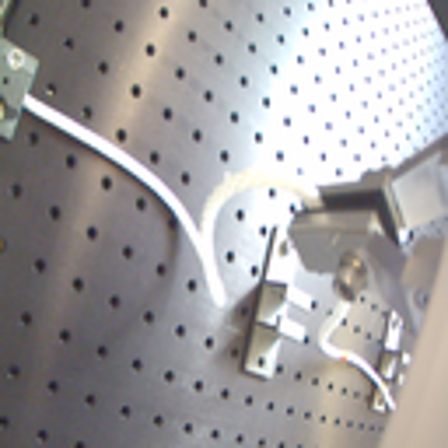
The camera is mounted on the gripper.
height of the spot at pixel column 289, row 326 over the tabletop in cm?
2.8
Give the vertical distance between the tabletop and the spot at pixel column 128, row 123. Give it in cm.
0.0
